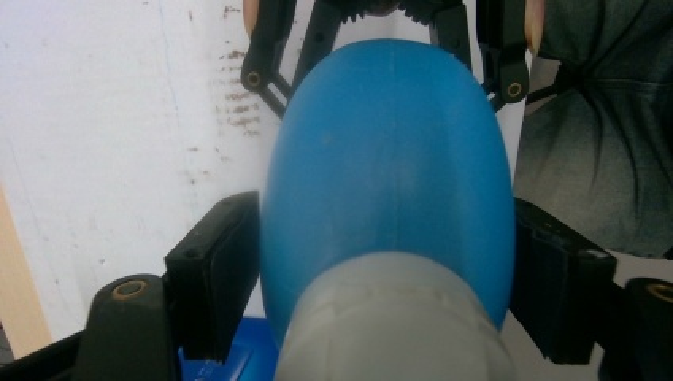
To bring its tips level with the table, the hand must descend 0.195m.
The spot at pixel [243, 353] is 0.055m above the table.
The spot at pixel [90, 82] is 0.000m above the table.
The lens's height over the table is 0.301m.
